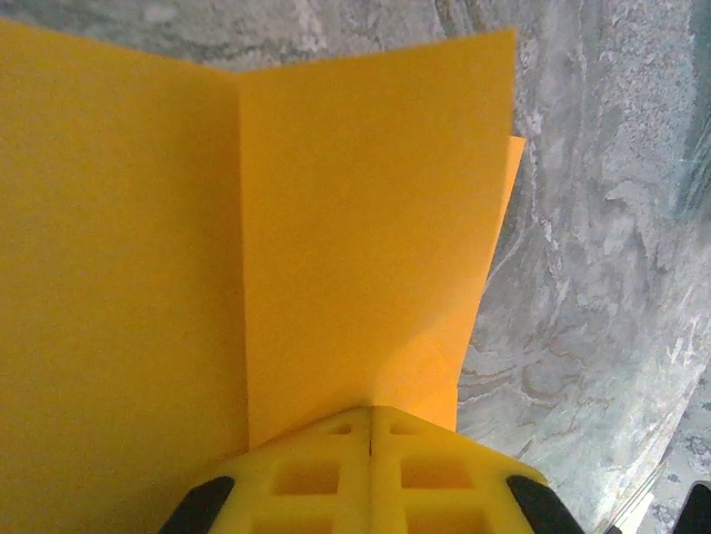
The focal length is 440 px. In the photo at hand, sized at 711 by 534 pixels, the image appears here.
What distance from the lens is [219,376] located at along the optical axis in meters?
0.066

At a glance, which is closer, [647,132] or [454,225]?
[454,225]

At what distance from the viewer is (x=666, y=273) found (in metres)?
0.222

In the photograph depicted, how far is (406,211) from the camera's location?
0.250ft

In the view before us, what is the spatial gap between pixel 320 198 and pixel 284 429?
4.2 centimetres

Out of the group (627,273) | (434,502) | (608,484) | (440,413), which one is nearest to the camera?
(434,502)

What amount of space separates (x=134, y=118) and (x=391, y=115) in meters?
0.036

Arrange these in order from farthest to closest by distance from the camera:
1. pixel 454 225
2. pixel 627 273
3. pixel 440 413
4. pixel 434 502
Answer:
pixel 627 273 > pixel 440 413 > pixel 454 225 > pixel 434 502

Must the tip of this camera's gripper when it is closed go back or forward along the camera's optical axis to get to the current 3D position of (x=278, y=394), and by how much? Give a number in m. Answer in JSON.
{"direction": "back", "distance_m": 0.019}

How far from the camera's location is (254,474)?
64 millimetres

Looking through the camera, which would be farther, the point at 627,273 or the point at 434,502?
the point at 627,273

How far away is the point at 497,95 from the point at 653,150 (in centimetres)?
10.2

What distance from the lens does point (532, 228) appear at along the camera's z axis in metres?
0.112

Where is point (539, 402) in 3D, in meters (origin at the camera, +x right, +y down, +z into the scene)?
(0.067, 0.050, 0.163)

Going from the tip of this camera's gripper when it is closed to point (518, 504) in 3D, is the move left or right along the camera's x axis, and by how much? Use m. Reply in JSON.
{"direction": "right", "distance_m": 0.019}

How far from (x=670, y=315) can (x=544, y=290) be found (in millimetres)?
193

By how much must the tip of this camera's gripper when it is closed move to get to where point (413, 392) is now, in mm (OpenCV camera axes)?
(11, -6, 8)

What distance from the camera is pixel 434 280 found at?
0.090m

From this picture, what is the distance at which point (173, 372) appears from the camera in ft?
0.198

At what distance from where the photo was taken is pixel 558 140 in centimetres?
10.5

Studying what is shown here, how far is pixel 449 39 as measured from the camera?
0.071m

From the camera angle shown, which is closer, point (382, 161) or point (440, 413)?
point (382, 161)

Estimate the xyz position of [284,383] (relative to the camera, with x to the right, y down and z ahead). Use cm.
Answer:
(-1.3, 2.0, 7.4)

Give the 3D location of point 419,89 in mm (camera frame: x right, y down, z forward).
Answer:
(9, -28, 68)

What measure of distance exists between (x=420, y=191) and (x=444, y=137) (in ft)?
0.034

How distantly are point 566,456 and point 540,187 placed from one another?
0.172m

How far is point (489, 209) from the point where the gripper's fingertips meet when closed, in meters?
0.054
